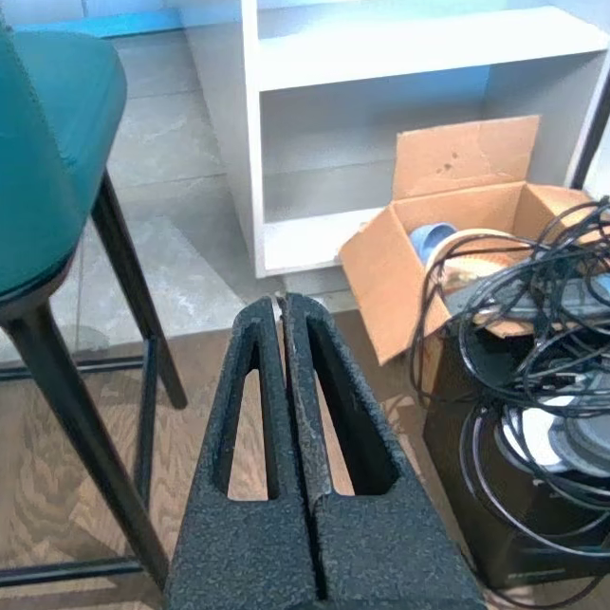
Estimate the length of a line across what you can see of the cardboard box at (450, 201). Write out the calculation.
True size ~ 39.0 cm
Edge pixels: (350, 285), (536, 131)
Apparent size = sqrt((536 - 350)**2 + (285 - 131)**2) = 241 px
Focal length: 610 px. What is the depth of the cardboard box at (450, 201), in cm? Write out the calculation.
Depth = focal length * true size / apparent size = 610 * 39.0 / 241 = 98.7 cm
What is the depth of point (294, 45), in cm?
96.7
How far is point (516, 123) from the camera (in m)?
0.97
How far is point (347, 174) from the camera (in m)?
1.33
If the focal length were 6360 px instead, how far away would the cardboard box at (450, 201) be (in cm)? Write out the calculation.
Depth = focal length * true size / apparent size = 6360 * 39.0 / 241 = 1029.2 cm
